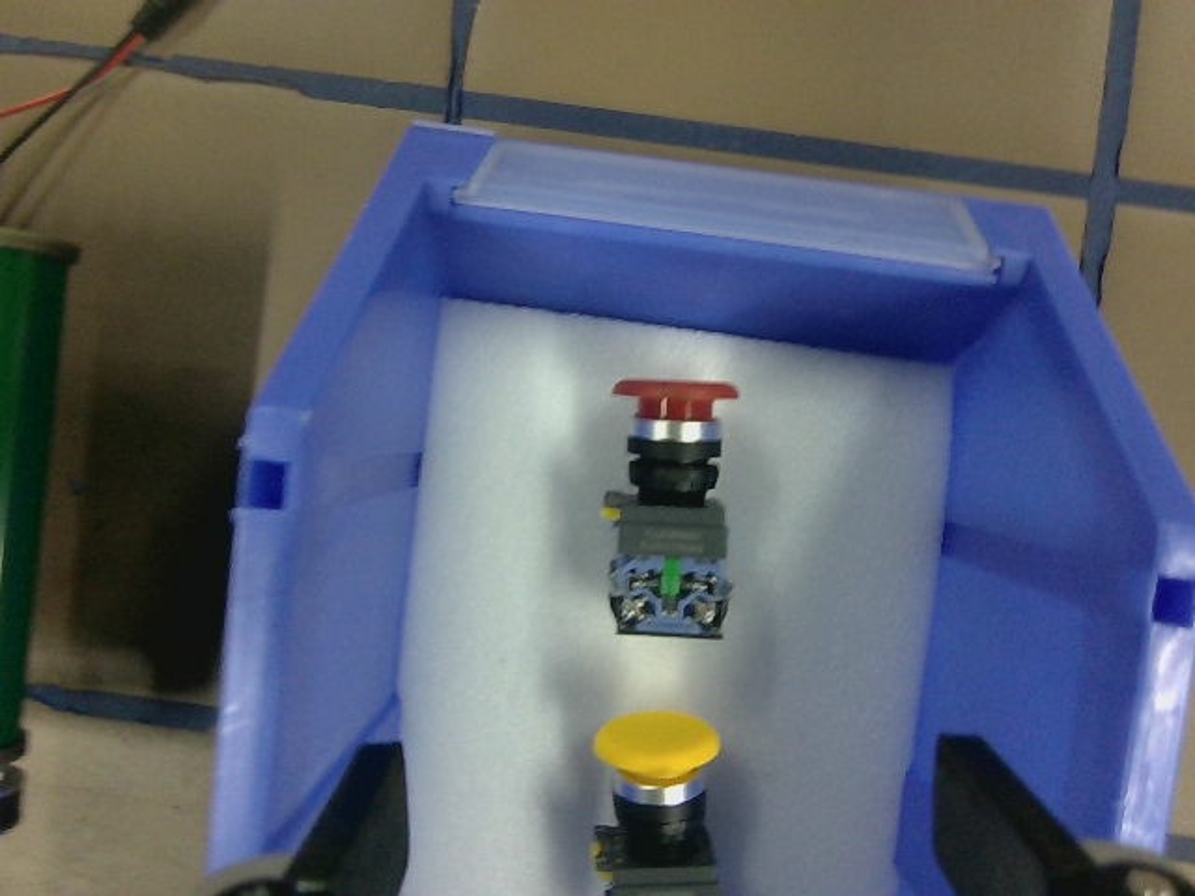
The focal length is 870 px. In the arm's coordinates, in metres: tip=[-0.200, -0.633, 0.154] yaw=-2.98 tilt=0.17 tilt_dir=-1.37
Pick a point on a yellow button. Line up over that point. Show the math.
Yellow button: pixel (654, 747)
Going straight down, the gripper lands at: (642, 642)
Error right in the image ≈ 0.003 m
Error up in the image ≈ -0.028 m
Image right, in the arm's axes = (cos(yaw), sin(yaw)) = (cos(-2.98), sin(-2.98)) = (-0.987, -0.161)
Image up, in the arm's axes = (-sin(yaw), cos(yaw)) = (0.161, -0.987)
Move = error right × image right + error up × image up = 0.003 × (-0.987, -0.161) + (-0.028) × (0.161, -0.987) = (-0.007, 0.027) m
Goal = tip + move = (-0.200, -0.633) + (-0.007, 0.027) = (-0.207, -0.606) m
Length of the move = √((-0.007)² + 0.027²) = 0.028 m
Already lined up (within 0.02 m)? 0.028 ≥ 0.02, so no
